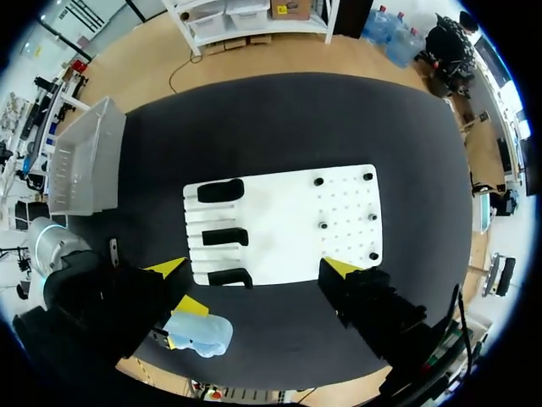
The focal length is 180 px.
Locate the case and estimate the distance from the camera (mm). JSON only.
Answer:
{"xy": [200, 333], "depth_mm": 84}

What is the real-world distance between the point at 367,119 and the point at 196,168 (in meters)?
0.298

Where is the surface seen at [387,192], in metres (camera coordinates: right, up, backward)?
(0.202, 0.008, -0.234)

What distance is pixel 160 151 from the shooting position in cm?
27.8

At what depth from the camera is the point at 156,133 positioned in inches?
11.12

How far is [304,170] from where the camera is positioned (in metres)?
0.251

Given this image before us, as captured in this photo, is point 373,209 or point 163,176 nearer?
point 373,209

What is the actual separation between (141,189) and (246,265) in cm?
23.0

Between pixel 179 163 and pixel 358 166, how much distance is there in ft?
0.922

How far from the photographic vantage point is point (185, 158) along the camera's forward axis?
0.271m

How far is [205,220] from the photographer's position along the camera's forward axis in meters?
0.252

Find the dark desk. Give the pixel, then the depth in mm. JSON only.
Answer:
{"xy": [279, 119], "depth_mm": 260}

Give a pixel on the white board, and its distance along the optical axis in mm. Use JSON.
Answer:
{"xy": [287, 212], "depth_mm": 242}

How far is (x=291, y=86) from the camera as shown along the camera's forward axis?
262 mm

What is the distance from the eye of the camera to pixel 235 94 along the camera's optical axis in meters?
0.271

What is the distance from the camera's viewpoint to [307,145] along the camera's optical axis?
25.3 centimetres

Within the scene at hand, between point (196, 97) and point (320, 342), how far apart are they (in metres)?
0.502

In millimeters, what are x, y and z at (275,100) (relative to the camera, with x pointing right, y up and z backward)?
(25, 159, -263)

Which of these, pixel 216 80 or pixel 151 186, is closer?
pixel 151 186

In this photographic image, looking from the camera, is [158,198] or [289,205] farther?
[158,198]
